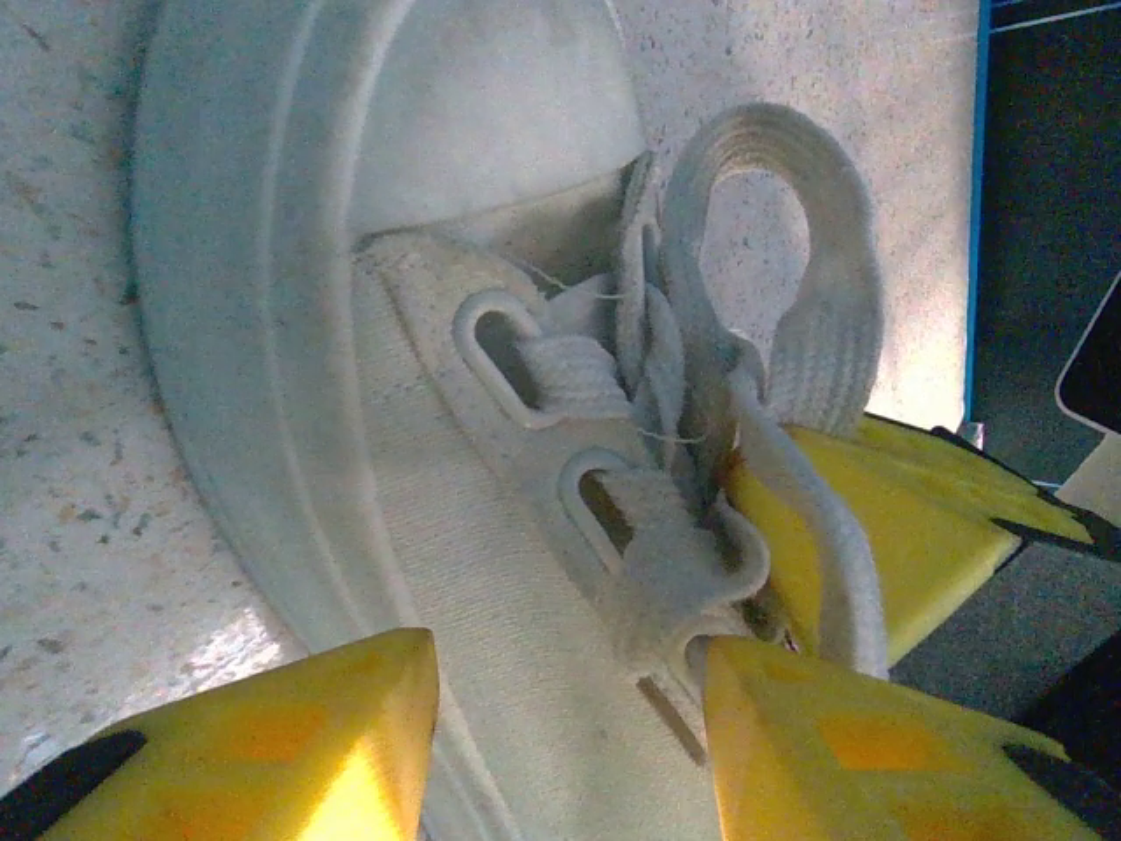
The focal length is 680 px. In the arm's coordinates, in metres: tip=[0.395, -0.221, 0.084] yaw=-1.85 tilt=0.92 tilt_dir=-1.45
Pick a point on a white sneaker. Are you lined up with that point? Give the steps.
White sneaker: at (417, 437)
Where the gripper would land if lowered straight down: (429, 609)
Offset right in the picture ≈ -0.003 m
Offset up in the picture ≈ 0.029 m
Picture right, in the arm's axes = (cos(yaw), sin(yaw)) = (cos(-1.85), sin(-1.85)) = (-0.276, -0.961)
Picture up, in the arm's axes = (-sin(yaw), cos(yaw)) = (0.961, -0.276)
Move = offset right × picture right + offset up × picture up = -0.003 × (-0.276, -0.961) + 0.029 × (0.961, -0.276) = (0.029, -0.005) m
New position = tip + move = (0.395, -0.221) + (0.029, -0.005) = (0.424, -0.226) m
Length of the move = √(0.029² + (-0.005)²) = 0.029 m
Lined up (within 0.02 m)? 0.029 ≥ 0.02, so no
